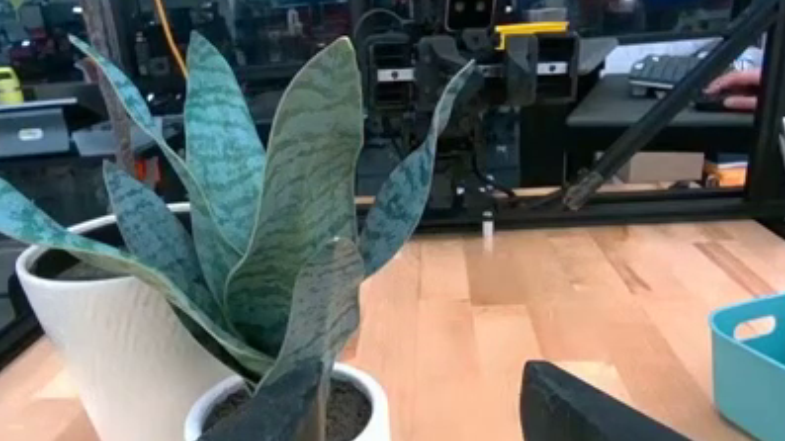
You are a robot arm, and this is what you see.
Would a move to the left bring the gripper in line with the larger white pot at (143, 368)? Return JSON. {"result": true}
Estimate how much forward motion is left before the fingertips draw even with the larger white pot at (143, 368). [cm] Return JSON. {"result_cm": 18.8}
